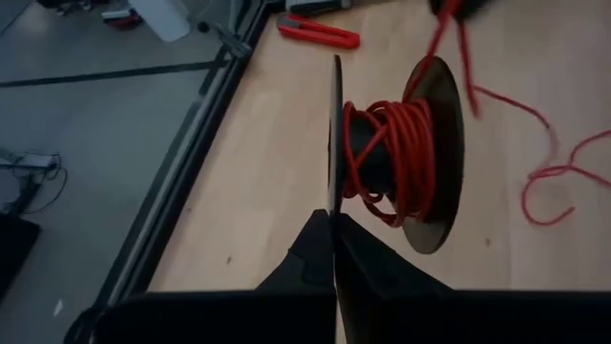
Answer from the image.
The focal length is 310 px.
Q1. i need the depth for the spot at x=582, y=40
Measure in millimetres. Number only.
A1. 314

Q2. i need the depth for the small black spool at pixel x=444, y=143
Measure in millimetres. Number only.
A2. 105

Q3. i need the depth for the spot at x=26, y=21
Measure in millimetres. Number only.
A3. 3505

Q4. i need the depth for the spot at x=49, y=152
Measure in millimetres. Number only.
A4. 2056

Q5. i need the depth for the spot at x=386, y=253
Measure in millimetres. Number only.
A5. 74

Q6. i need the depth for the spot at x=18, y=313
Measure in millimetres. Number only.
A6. 1442

